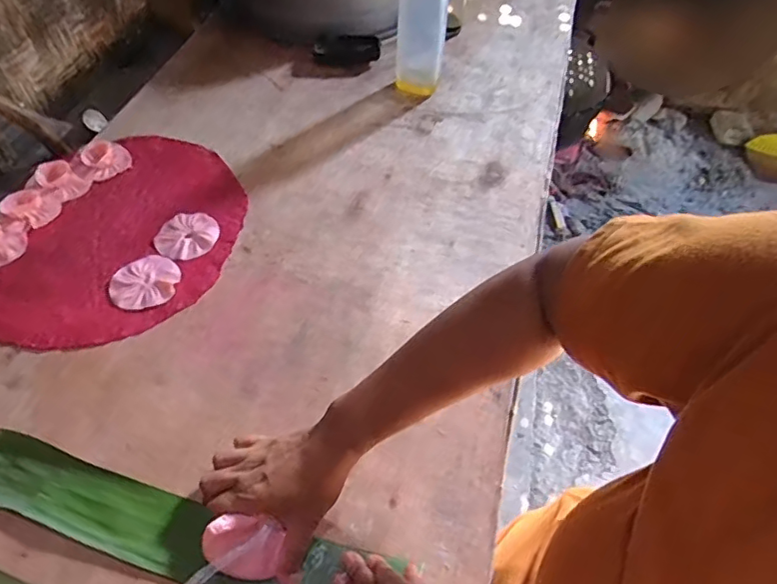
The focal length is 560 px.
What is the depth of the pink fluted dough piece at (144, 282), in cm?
64.6
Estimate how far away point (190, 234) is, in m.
0.691
